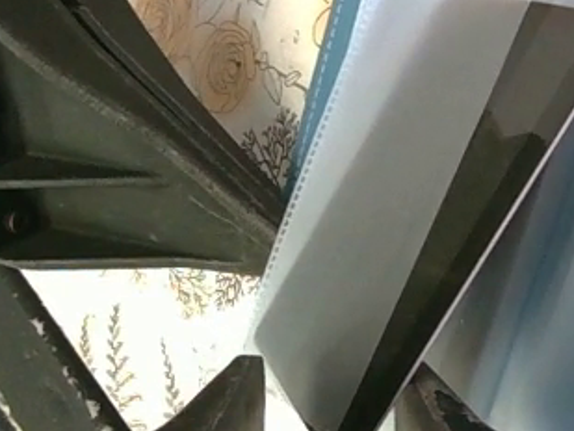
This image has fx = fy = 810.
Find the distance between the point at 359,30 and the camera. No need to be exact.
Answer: About 0.19 meters.
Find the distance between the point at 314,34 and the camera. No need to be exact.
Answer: About 0.21 meters.
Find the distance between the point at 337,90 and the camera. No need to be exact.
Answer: About 0.19 meters.
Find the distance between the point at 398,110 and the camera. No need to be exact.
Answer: About 0.16 meters.
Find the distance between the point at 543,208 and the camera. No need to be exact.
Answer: About 0.15 meters.
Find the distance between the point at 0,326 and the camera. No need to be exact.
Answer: About 0.33 meters.
